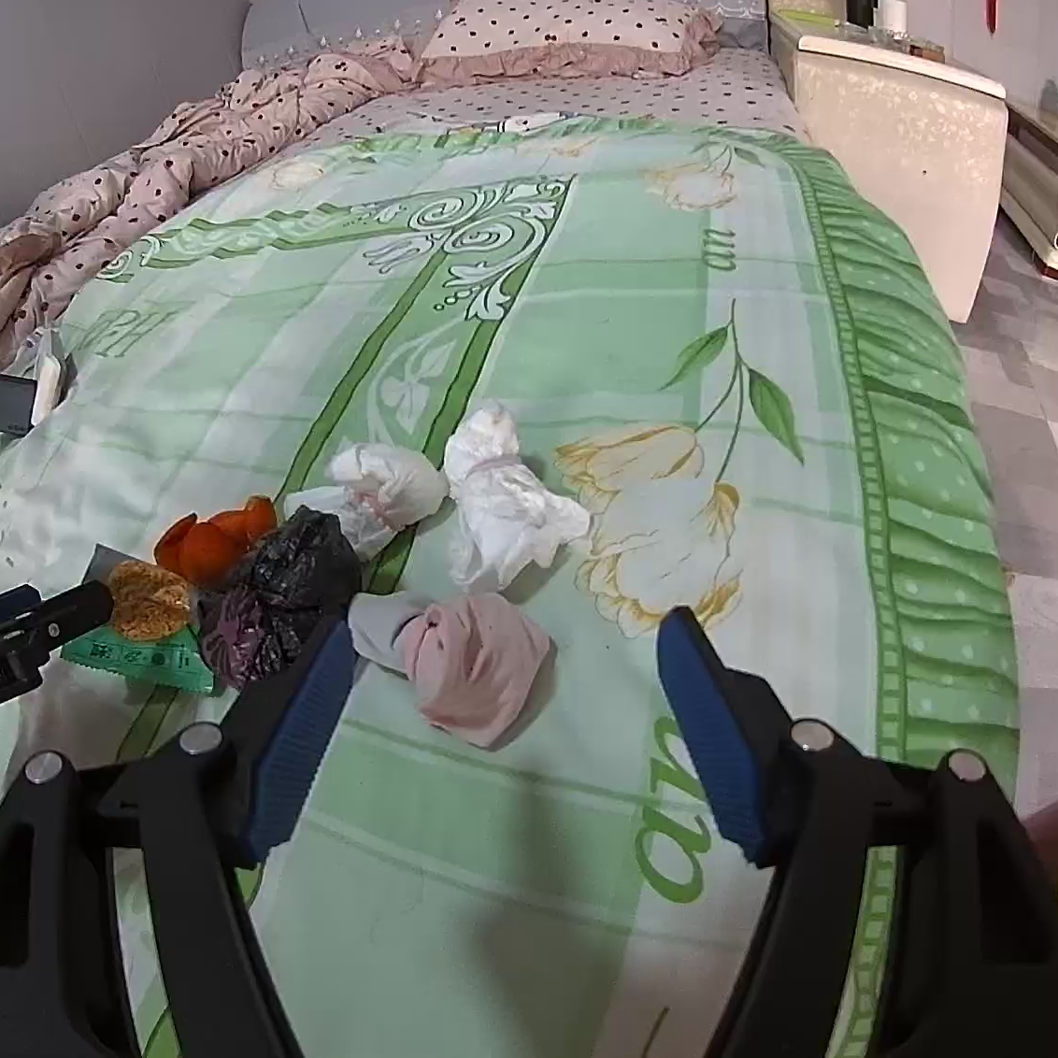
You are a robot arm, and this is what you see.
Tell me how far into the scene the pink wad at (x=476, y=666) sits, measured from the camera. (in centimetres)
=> Its depth is about 18.0 cm.
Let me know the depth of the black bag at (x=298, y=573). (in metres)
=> I'd estimate 0.208 m.
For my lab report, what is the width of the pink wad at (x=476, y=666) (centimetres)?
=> Around 4.5 cm across.
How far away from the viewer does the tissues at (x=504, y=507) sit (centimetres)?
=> Close to 23.3 cm.
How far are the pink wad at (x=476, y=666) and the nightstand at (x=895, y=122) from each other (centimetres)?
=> approx 117.0 cm
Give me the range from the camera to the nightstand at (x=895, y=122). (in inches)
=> Estimated at 28.5 in.
